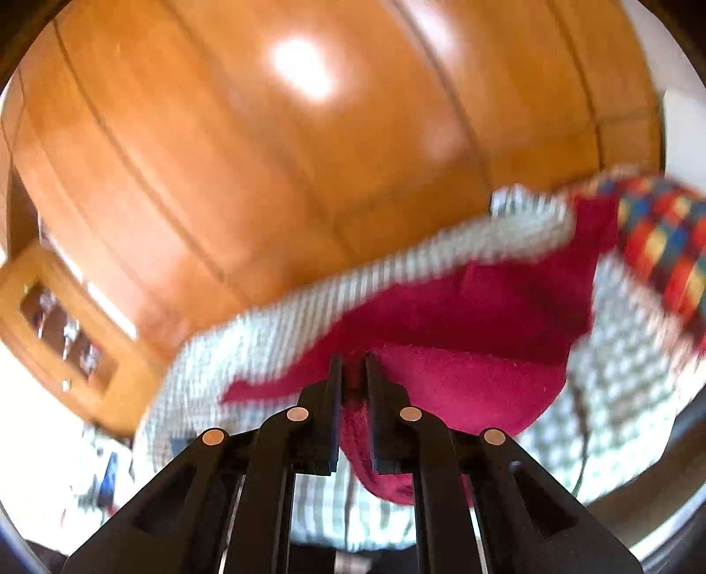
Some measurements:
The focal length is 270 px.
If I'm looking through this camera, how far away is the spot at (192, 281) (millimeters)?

793 millimeters.

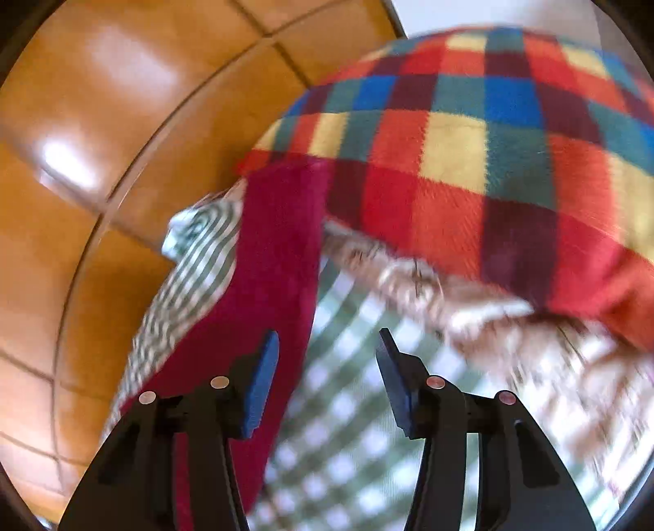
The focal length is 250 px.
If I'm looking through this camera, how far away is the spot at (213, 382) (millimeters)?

77 millimeters.

